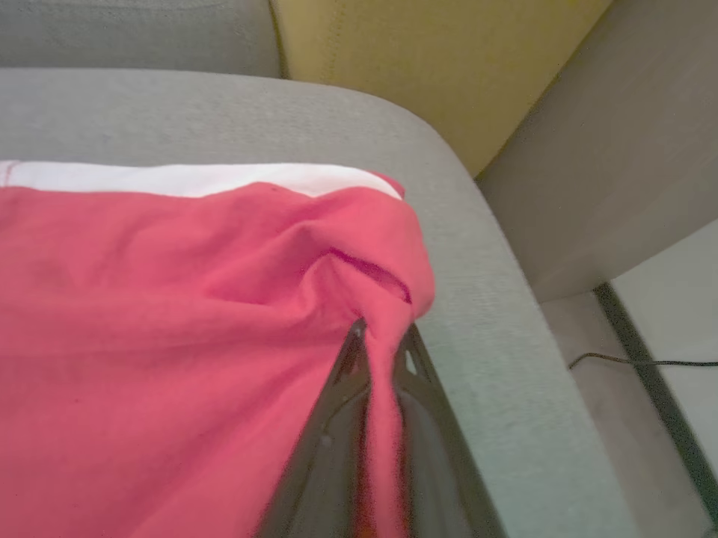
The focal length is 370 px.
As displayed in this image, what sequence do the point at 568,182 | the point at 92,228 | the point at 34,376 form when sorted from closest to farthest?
1. the point at 34,376
2. the point at 92,228
3. the point at 568,182

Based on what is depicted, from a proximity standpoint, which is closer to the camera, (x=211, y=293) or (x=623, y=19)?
(x=211, y=293)

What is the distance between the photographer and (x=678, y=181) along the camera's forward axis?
0.367 meters

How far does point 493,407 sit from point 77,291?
0.179m

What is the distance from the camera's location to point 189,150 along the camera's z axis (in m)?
0.200

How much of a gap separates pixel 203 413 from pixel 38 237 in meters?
0.098

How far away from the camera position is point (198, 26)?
33.3 centimetres

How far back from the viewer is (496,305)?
0.667ft

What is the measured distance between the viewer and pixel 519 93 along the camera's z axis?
0.432 m

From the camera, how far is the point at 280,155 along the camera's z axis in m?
0.216

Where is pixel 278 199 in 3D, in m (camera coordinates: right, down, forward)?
(-0.034, -0.030, 0.162)

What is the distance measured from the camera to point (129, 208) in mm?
159

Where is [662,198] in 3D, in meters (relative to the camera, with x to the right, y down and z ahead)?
(0.330, -0.078, 0.385)

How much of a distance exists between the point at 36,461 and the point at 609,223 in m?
0.539

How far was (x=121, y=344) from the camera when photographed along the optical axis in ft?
0.427

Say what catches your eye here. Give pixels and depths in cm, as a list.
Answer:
- folded red garment (144,314): 13.4 cm

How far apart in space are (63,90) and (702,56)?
51.0 centimetres

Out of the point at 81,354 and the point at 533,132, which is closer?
the point at 81,354
